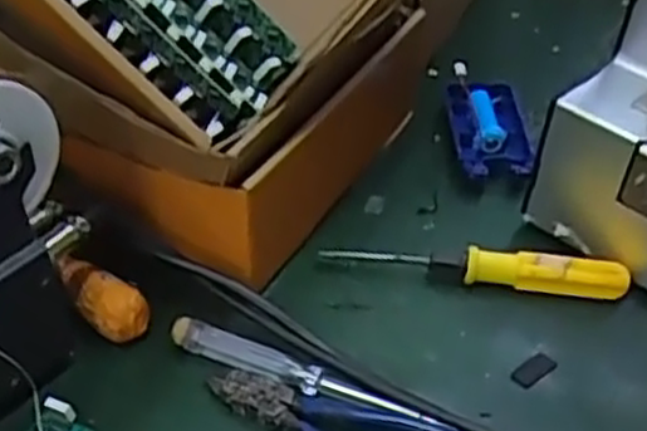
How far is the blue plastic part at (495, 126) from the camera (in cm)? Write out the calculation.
Endpoints: (480, 83), (480, 180)
Real size ≈ 5.9 cm
Size in the image = 180 − 83 = 97 px
Focal length ≈ 900 px
Depth = focal length × real size ÷ size in the image = 900 × 5.9 ÷ 97 = 54.7 cm
